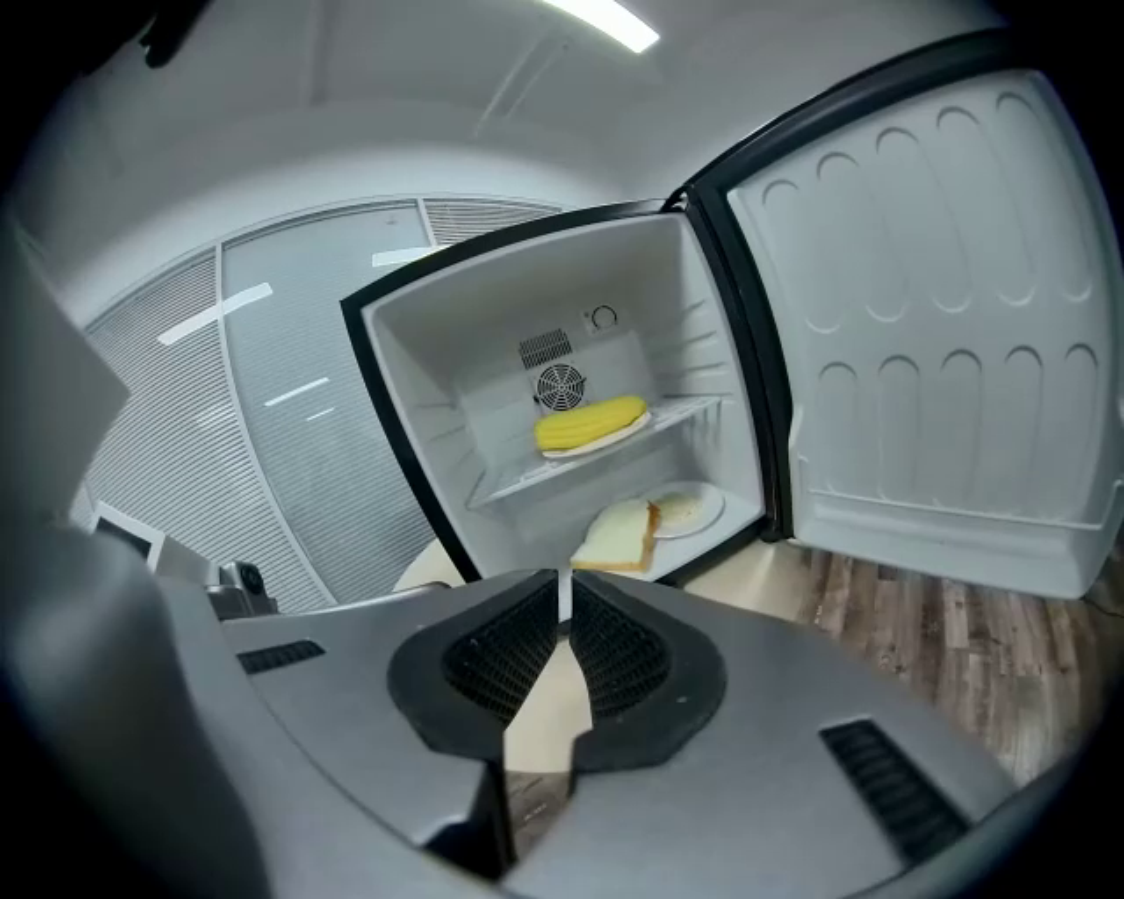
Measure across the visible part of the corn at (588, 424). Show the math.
True span: about 14.6 cm
Edges: (536, 438), (646, 410)
Apparent span = sqrt((646 - 536)^2 + (438 - 410)^2) = 114 px
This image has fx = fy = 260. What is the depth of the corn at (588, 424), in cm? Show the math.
Depth = focal length * true span / apparent span = 260 * 14.6 / 114 = 33.3 cm
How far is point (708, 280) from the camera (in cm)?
25.2
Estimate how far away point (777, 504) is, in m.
0.28
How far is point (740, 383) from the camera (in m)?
0.28
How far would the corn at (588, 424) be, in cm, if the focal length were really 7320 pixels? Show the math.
Depth = focal length * true span / apparent span = 7320 * 14.6 / 114 = 937.5 cm
